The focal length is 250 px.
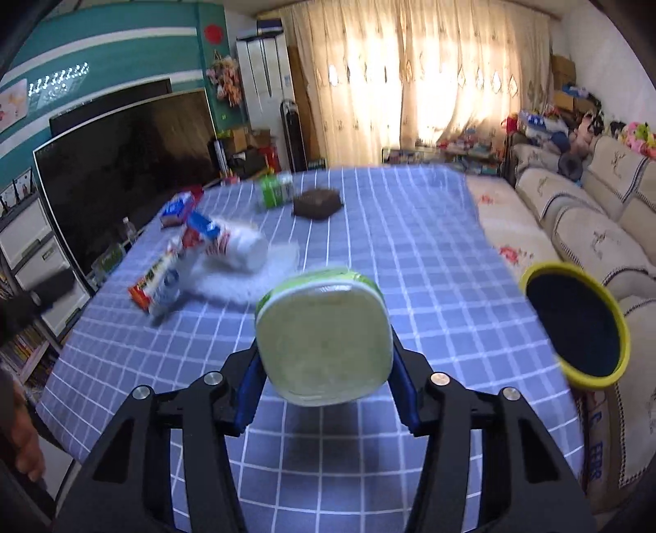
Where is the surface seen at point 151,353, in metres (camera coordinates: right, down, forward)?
(-0.183, 0.089, 0.208)

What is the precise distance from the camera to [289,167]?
7.979 ft

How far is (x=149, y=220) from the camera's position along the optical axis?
1.40m

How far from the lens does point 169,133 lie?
4.539 ft

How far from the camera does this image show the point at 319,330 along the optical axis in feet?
0.29

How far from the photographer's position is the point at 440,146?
216.9cm

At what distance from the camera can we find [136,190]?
4.115 ft

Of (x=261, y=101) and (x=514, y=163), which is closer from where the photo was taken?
(x=514, y=163)

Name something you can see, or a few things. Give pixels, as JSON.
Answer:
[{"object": "sofa", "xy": [595, 230]}, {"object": "yellow-rimmed bin", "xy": [578, 326]}]

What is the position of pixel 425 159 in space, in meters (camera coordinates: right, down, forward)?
(1.003, -1.086, 2.223)

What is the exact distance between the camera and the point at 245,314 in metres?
0.24

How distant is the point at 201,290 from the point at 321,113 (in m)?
2.85

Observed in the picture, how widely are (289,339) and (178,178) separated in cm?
196.8

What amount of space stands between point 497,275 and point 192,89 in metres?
2.19

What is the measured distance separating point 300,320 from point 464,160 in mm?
2598

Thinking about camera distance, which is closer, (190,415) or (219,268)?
(190,415)

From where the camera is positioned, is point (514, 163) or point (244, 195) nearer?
point (244, 195)

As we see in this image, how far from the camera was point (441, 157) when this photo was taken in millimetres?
2148
